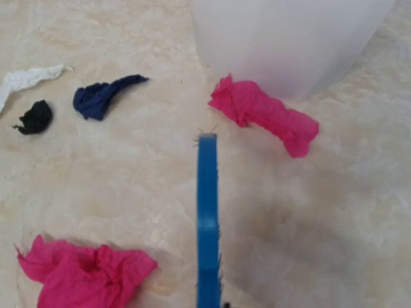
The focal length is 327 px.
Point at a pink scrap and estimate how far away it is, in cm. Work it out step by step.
Position in the image: (264, 115)
Edge pixels: (216, 85), (309, 143)
Size in the image = √((309 − 216)² + (143 − 85)²) = 110 px
Physical size ≈ 9.5 cm
Depth = focal length × physical size / size in the image = 327 × 9.5 / 110 = 28.2 cm
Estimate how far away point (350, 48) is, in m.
0.237
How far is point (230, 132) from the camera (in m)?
0.281
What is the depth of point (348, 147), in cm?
27.7
